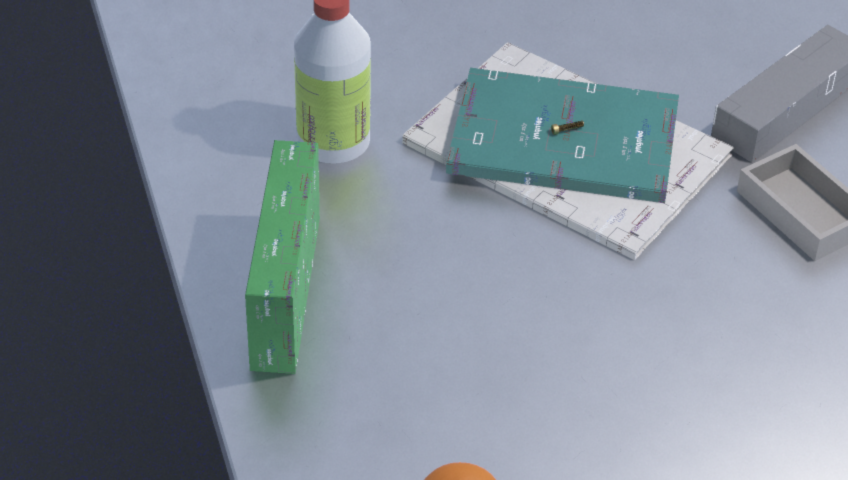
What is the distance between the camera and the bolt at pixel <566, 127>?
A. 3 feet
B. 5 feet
B

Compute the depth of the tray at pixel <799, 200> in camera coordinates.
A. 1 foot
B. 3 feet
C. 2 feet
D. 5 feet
D

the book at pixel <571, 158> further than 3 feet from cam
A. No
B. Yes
B

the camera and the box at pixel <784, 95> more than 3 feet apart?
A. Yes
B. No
A

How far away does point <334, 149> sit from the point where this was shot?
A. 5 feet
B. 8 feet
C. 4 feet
A

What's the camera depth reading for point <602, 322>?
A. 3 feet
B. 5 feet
B

